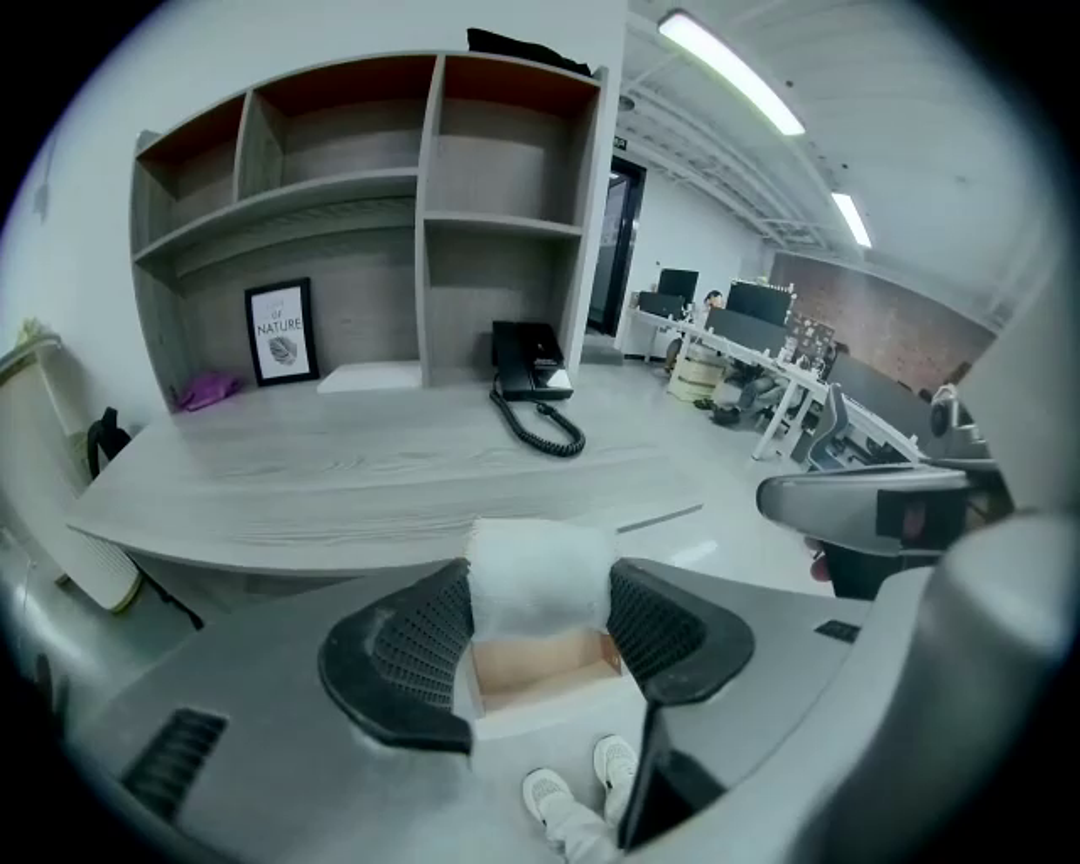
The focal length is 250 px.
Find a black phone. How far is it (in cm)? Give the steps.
Pixel: (527, 355)
Endpoints: (493, 361), (562, 361)
Size in pixels = 562 − 493 = 69 px
Real size ≈ 12.3 cm
Distance = focal length × real size / size in pixels = 250 × 12.3 / 69 = 44.6 cm
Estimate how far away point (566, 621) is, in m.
0.08
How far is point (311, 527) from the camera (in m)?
0.17
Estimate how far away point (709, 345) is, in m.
2.04
